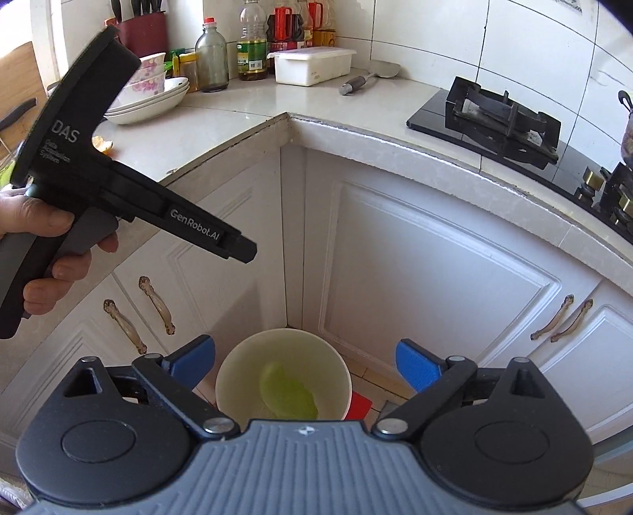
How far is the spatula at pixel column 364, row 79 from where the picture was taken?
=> approximately 542 mm
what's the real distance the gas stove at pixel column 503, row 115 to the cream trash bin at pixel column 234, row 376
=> approximately 739 mm
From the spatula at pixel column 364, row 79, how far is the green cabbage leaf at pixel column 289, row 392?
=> approximately 744 mm
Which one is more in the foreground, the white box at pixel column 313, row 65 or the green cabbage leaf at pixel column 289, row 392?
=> the white box
